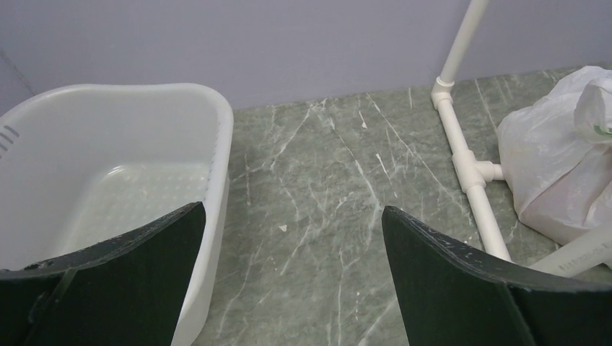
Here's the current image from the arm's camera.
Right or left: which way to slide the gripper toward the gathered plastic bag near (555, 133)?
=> right
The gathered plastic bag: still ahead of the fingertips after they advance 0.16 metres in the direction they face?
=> Yes
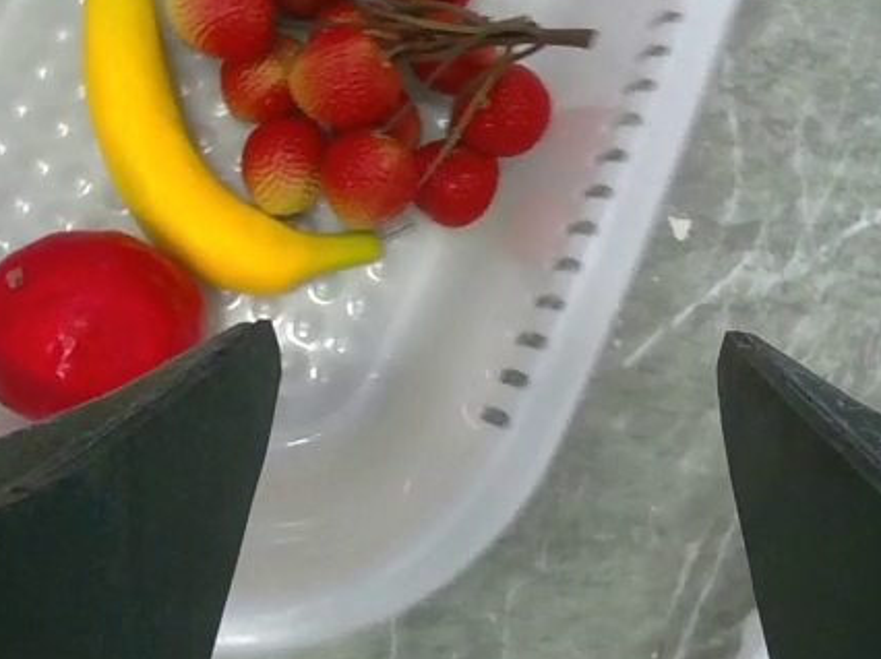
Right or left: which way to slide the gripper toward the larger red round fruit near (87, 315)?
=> left
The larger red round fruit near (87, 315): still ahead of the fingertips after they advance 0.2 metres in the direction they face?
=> No
